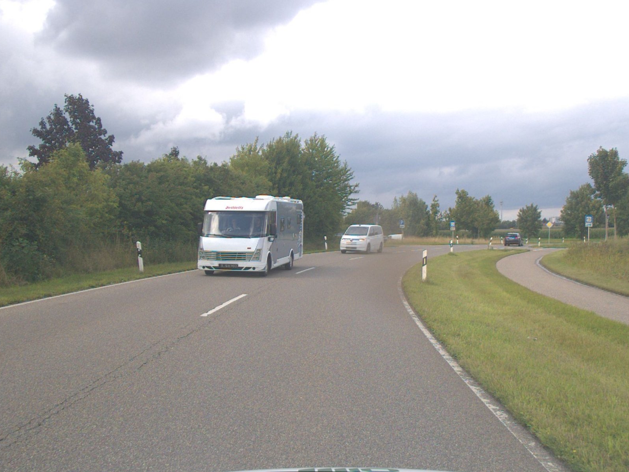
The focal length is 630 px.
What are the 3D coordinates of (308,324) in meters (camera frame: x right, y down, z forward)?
(-0.10, 1.39, 10.53)

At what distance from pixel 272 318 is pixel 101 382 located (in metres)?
5.06

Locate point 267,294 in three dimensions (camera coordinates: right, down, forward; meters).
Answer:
(-1.13, 1.33, 15.30)

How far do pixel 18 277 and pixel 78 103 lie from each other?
904 inches

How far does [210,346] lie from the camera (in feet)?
27.4

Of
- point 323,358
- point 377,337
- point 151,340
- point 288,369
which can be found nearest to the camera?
point 288,369

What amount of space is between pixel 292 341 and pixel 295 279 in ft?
36.5

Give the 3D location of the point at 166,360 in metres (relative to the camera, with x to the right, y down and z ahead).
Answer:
(-1.73, 1.39, 7.43)

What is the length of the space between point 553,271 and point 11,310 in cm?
2245

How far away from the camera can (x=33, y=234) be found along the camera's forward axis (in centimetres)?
1834

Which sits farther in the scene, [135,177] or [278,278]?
[135,177]

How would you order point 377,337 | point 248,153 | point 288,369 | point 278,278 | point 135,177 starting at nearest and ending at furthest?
point 288,369
point 377,337
point 278,278
point 135,177
point 248,153

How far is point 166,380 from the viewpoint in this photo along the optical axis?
6.45 meters

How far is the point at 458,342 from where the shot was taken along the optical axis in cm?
870

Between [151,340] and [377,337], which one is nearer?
[151,340]

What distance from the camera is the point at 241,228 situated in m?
23.3

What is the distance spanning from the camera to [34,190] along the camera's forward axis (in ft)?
59.3

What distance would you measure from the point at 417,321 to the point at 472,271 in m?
15.7

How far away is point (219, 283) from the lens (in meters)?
17.7

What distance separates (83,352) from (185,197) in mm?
25665

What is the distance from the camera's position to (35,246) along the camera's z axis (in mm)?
18062

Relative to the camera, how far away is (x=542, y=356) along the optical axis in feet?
26.7

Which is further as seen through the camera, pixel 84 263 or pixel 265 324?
pixel 84 263
